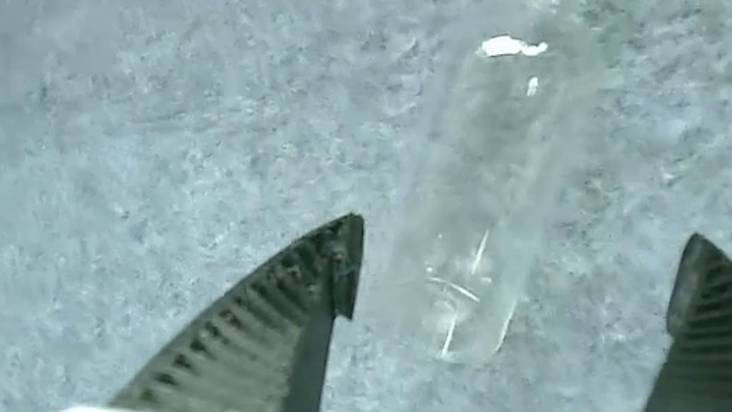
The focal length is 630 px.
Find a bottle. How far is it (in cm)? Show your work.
Pixel: (478, 212)
Edge pixels: (438, 126), (562, 175)
Apparent span = √((562 − 438)² + (175 − 126)²) = 133 px
Actual span ≈ 4.5 cm
Distance from the camera = focal length × actual span / apparent span = 630 × 4.5 / 133 = 21.3 cm
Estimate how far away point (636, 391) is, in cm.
18.7
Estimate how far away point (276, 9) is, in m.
0.246
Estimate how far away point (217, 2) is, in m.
0.262
